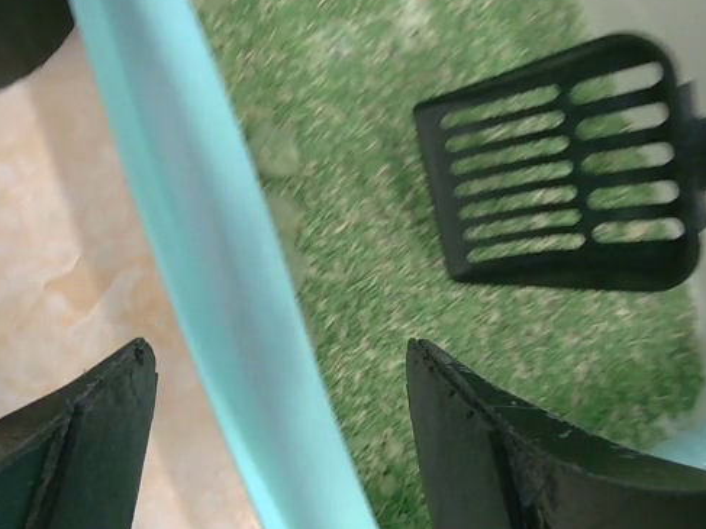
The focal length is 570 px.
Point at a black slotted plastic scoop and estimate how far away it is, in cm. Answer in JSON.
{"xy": [571, 164], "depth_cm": 24.1}
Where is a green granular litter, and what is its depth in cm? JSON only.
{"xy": [337, 29], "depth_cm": 36.1}
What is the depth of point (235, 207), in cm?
19.0
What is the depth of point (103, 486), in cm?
10.6
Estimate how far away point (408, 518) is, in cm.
33.1
